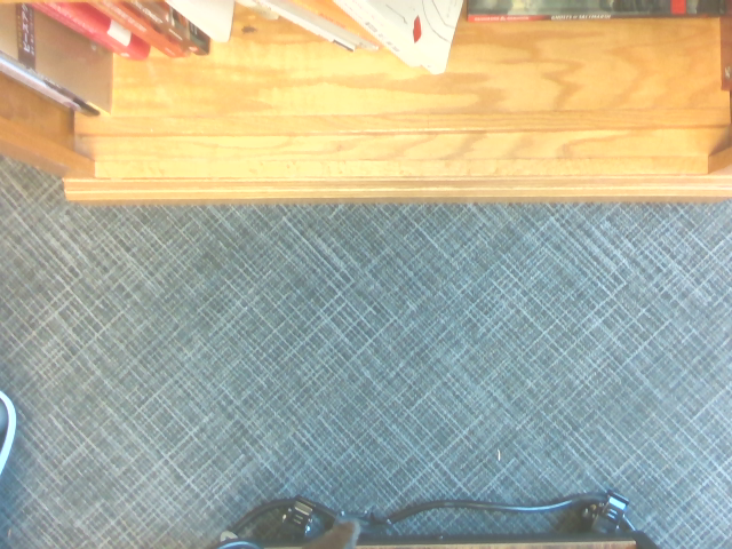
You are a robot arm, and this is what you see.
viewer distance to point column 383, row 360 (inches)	36.8
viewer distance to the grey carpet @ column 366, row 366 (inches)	36.8
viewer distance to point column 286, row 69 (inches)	32.8
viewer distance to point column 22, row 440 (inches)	37.1
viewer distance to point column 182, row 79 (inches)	32.9
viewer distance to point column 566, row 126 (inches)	32.6
